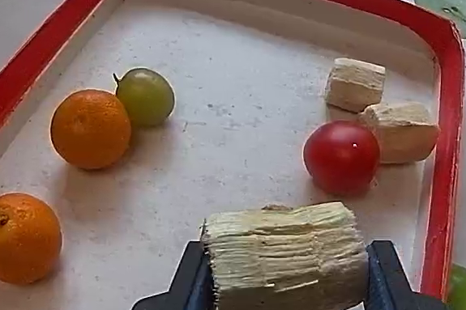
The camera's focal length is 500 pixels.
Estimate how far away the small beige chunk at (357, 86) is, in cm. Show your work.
Real span ≈ 2.7 cm
Endpoints: (327, 79), (381, 92)
Apparent span = sqrt((381 - 327)^2 + (92 - 79)^2) = 56 px
Depth = focal length * real span / apparent span = 500 * 2.7 / 56 = 24.1 cm
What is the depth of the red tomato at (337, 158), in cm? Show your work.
Real span ≈ 3.2 cm
Endpoints: (303, 158), (378, 158)
Apparent span = 378 - 303 = 75 px
Depth = focal length * real span / apparent span = 500 * 3.2 / 75 = 21.3 cm
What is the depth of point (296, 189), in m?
0.222
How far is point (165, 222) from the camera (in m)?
0.202
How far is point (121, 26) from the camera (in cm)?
27.4
